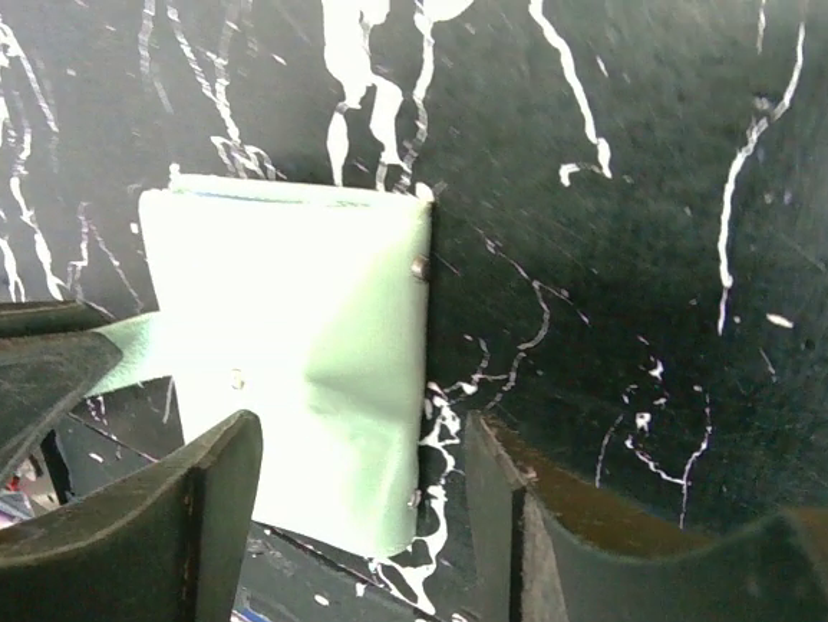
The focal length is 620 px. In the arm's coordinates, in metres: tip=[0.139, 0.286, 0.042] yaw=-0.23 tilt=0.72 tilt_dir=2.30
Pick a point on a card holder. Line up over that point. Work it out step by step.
Card holder: pixel (277, 329)
Spot straight below the gripper: (415, 380)
Offset right in the picture ≈ -0.040 m
Offset up in the picture ≈ 0.008 m
Picture right, in the arm's axes = (cos(yaw), sin(yaw)) = (cos(-0.23), sin(-0.23)) = (0.974, -0.228)
Picture up, in the arm's axes = (-sin(yaw), cos(yaw)) = (0.228, 0.974)
Move = offset right · picture right + offset up · picture up = -0.040 · (0.974, -0.228) + 0.008 · (0.228, 0.974) = (-0.037, 0.017) m
New position = tip + move = (0.139, 0.286) + (-0.037, 0.017) = (0.102, 0.303) m
Length of the move = √((-0.037)² + 0.017²) = 0.041 m
Lined up already (within 0.02 m)? 0.041 ≥ 0.02, so no
